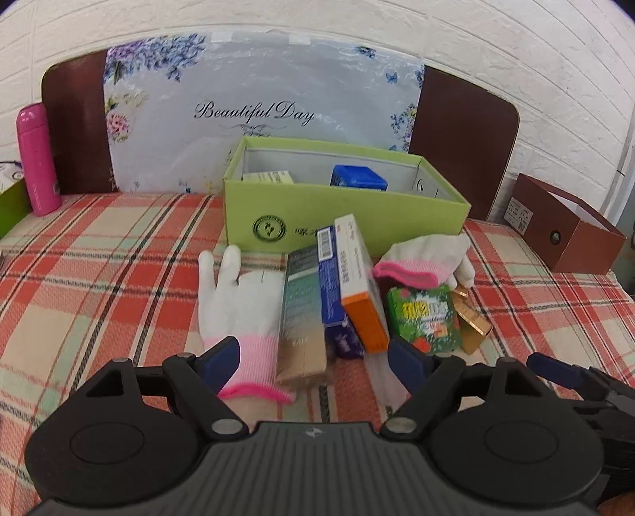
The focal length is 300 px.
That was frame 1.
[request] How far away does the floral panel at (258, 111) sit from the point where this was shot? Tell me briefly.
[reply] I'd say 36.6 centimetres.
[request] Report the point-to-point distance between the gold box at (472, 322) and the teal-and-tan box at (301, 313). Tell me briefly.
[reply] The distance is about 16.1 centimetres.
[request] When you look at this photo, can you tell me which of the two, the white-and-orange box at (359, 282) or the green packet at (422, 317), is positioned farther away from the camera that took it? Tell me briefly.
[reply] It would be the green packet.
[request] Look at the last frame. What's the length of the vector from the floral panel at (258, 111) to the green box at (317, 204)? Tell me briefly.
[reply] I'd say 19.1 centimetres.
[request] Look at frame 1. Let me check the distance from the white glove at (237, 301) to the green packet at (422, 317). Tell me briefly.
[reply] 16.2 centimetres or so.
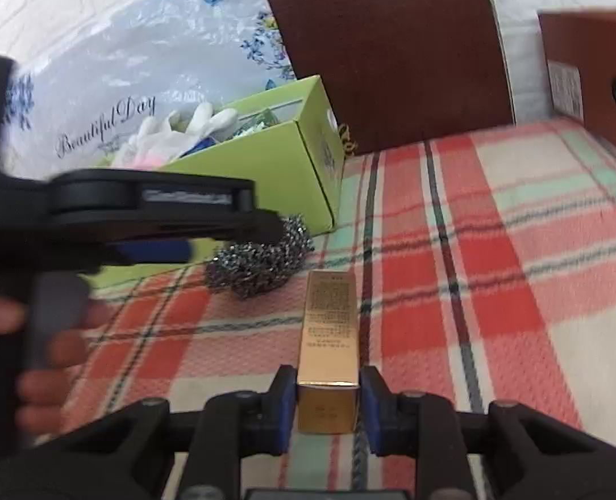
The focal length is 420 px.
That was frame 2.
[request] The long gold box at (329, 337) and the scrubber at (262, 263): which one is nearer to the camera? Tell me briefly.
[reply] The long gold box is closest.
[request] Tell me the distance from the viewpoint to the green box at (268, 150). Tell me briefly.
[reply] It's roughly 27.1 centimetres from the lens.
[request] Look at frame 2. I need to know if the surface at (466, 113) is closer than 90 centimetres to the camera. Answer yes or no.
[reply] Yes
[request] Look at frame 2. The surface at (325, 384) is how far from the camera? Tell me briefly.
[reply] 12.7 centimetres, roughly.
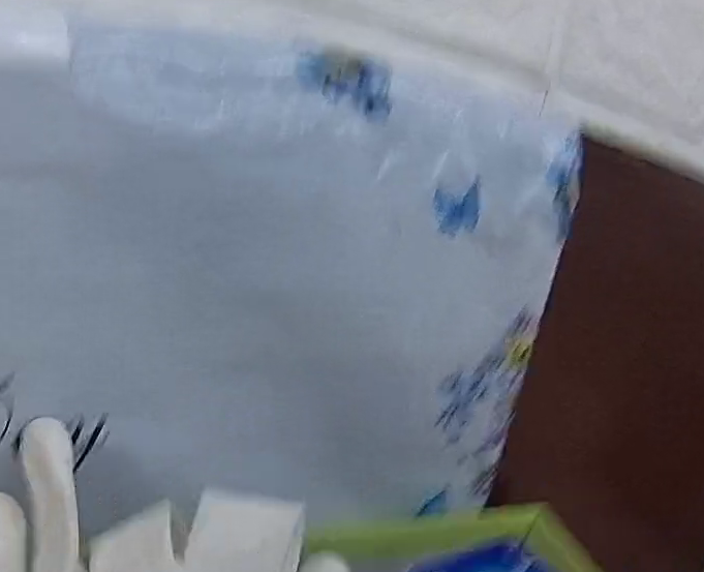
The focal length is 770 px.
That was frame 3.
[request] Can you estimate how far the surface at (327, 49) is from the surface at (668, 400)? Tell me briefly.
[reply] It's about 21.9 centimetres.
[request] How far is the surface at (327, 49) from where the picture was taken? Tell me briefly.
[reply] About 21.8 centimetres from the camera.
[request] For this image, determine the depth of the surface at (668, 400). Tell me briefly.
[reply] It's about 32.8 centimetres away.
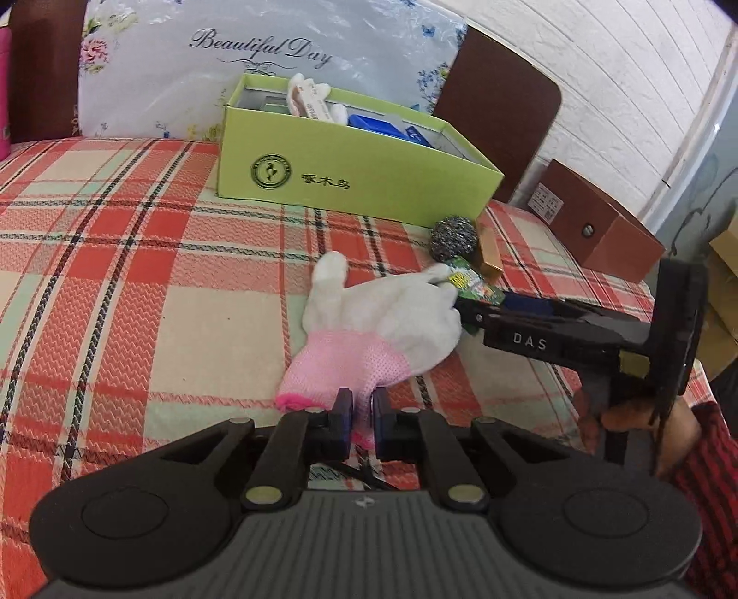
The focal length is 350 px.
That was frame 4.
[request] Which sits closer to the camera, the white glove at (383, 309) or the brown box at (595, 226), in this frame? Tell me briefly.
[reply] The white glove, I think.
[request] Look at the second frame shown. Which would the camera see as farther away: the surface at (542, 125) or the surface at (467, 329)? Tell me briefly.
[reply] Probably the surface at (542, 125).
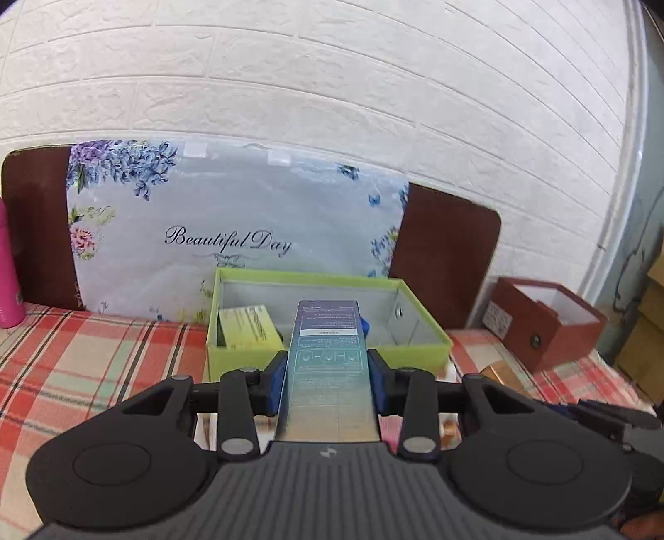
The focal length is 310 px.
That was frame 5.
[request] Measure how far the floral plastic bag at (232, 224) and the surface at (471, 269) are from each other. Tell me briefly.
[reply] Looks like 40.0 centimetres.
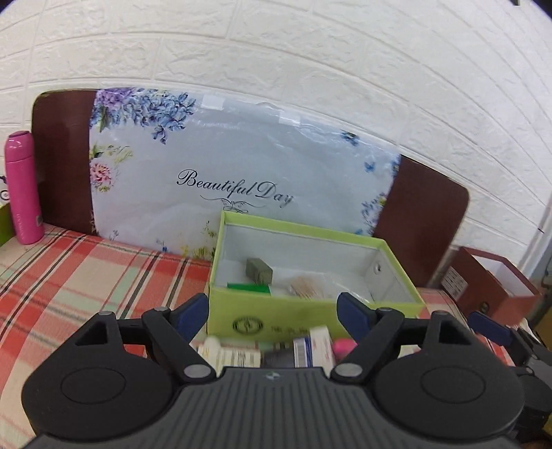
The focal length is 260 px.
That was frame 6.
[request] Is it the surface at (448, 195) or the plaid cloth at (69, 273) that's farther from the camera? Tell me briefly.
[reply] The surface at (448, 195).
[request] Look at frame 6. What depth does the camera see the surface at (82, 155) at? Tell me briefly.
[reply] Maybe 31.0 centimetres.
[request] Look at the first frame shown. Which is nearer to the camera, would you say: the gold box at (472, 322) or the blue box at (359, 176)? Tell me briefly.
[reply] Closer: the gold box
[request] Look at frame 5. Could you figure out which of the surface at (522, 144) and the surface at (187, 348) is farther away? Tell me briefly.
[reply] My answer is the surface at (522, 144).
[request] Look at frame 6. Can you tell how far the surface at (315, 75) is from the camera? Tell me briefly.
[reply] It's about 30.9 centimetres away.
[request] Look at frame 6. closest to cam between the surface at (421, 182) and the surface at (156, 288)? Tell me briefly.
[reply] the surface at (156, 288)
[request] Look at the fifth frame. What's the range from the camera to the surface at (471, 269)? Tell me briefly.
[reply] Its depth is about 50.4 centimetres.
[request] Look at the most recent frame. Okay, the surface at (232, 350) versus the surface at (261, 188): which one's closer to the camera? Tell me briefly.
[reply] The surface at (232, 350).
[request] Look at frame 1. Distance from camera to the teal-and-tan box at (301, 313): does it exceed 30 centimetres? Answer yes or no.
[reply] No
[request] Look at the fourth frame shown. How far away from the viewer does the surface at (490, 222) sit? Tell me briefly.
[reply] Roughly 43.0 centimetres.
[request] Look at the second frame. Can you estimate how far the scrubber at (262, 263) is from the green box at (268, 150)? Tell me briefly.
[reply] Approximately 7.5 centimetres.
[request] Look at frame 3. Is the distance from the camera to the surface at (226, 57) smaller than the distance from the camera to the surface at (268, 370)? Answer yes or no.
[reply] Yes
